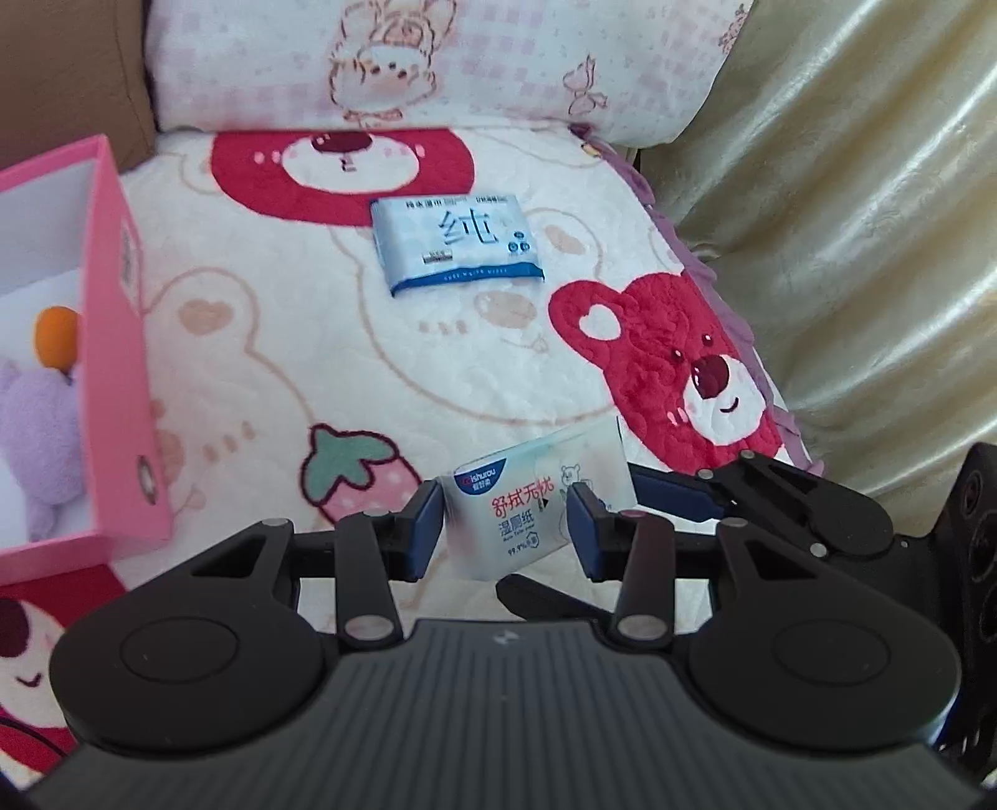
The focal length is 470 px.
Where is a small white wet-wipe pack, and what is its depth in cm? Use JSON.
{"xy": [530, 499], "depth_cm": 15.3}
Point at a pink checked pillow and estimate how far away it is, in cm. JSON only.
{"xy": [405, 63], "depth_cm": 31.0}
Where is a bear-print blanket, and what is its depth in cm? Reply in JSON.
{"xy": [281, 374], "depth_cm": 25.7}
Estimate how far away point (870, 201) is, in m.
0.446
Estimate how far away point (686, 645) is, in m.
0.056
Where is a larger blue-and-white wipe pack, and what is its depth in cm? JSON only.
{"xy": [455, 243], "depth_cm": 31.5}
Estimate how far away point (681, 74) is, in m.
0.432
